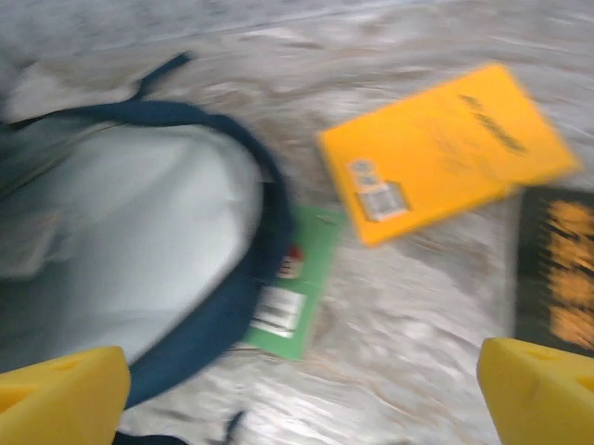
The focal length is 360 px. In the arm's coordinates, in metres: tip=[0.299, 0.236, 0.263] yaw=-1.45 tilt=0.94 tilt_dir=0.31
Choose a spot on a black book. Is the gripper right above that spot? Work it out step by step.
Black book: pixel (557, 278)
Spot straight below the gripper: (375, 387)
Offset right in the picture ≈ 0.157 m
Offset up in the picture ≈ 0.079 m
Picture right, in the arm's axes = (cos(yaw), sin(yaw)) = (cos(-1.45), sin(-1.45)) = (0.121, -0.993)
Picture up, in the arm's axes = (-sin(yaw), cos(yaw)) = (0.993, 0.121)
Move = offset right × picture right + offset up × picture up = 0.157 × (0.121, -0.993) + 0.079 × (0.993, 0.121) = (0.097, -0.146) m
Goal = tip + move = (0.299, 0.236) + (0.097, -0.146) = (0.396, 0.090) m
Distance to move = √(0.097² + (-0.146)²) = 0.175 m
Lined up (within 0.02 m)? 0.175 ≥ 0.02, so no
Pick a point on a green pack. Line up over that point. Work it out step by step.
Green pack: pixel (302, 273)
Spot straight below the gripper: (375, 387)
Offset right in the picture ≈ -0.062 m
Offset up in the picture ≈ 0.104 m
Picture right, in the arm's axes = (cos(yaw), sin(yaw)) = (cos(-1.45), sin(-1.45)) = (0.121, -0.993)
Picture up, in the arm's axes = (-sin(yaw), cos(yaw)) = (0.993, 0.121)
Move = offset right × picture right + offset up × picture up = -0.062 × (0.121, -0.993) + 0.104 × (0.993, 0.121) = (0.096, 0.074) m
Goal = tip + move = (0.299, 0.236) + (0.096, 0.074) = (0.395, 0.310) m
Distance to move = √(0.096² + 0.074²) = 0.121 m
Lined up before the move (within 0.02 m)? 0.121 ≥ 0.02, so no
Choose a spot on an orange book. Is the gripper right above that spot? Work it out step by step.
Orange book: pixel (445, 153)
Spot straight below the gripper: (375, 387)
Offset right in the picture ≈ 0.092 m
Offset up in the picture ≈ 0.211 m
Picture right, in the arm's axes = (cos(yaw), sin(yaw)) = (cos(-1.45), sin(-1.45)) = (0.121, -0.993)
Picture up, in the arm's axes = (-sin(yaw), cos(yaw)) = (0.993, 0.121)
Move = offset right × picture right + offset up × picture up = 0.092 × (0.121, -0.993) + 0.211 × (0.993, 0.121) = (0.221, -0.066) m
Goal = tip + move = (0.299, 0.236) + (0.221, -0.066) = (0.520, 0.170) m
Distance to move = √(0.221² + (-0.066)²) = 0.231 m
Lined up (within 0.02 m)? 0.231 ≥ 0.02, so no
